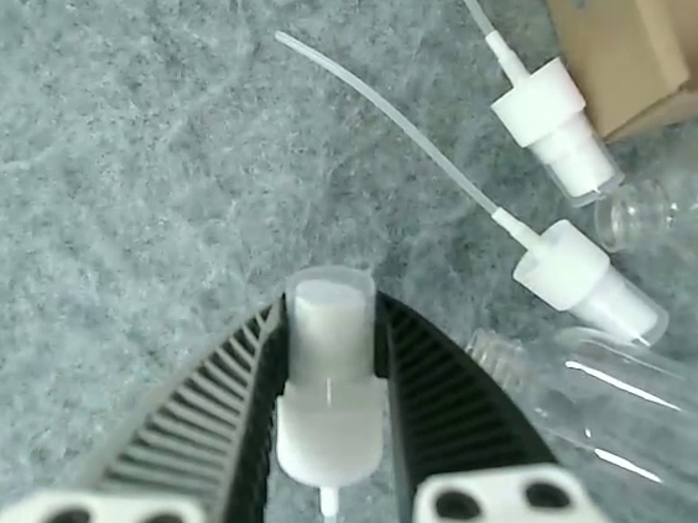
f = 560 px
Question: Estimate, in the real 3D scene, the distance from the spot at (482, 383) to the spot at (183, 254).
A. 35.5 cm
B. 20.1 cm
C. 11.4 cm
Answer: C

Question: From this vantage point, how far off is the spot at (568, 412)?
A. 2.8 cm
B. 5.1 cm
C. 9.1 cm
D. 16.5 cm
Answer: D

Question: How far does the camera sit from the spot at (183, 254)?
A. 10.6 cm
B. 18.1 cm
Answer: B

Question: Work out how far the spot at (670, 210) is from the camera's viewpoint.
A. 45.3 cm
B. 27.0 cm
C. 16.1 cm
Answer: C

